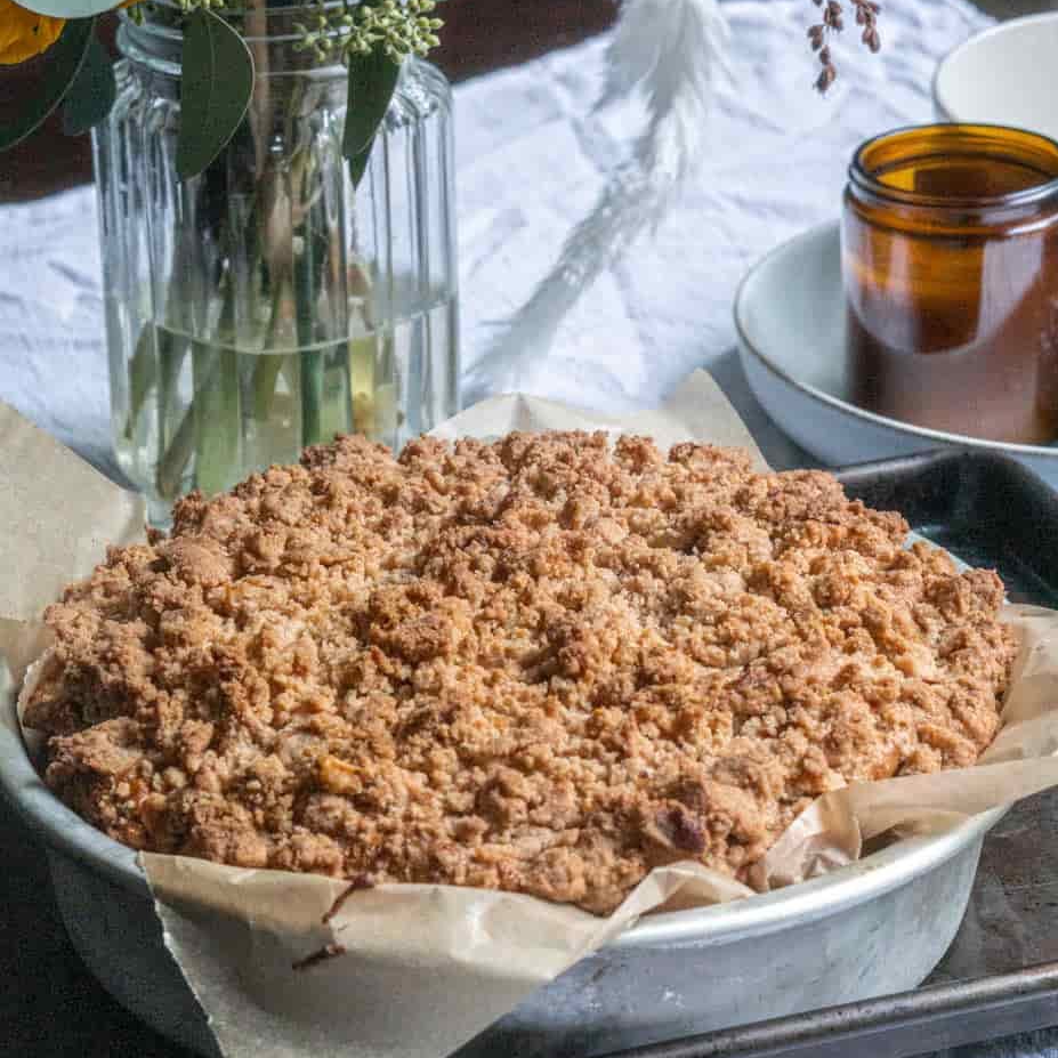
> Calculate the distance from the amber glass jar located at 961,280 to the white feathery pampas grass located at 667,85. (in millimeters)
Just about 164 millimeters.
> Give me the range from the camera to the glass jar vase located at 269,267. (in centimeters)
It's 84.8 centimeters away.
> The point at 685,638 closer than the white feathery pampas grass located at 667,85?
Yes.
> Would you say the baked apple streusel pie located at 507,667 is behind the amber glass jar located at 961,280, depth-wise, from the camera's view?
No.
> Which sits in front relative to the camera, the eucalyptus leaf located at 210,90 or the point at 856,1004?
Pretty sure it's the point at 856,1004.
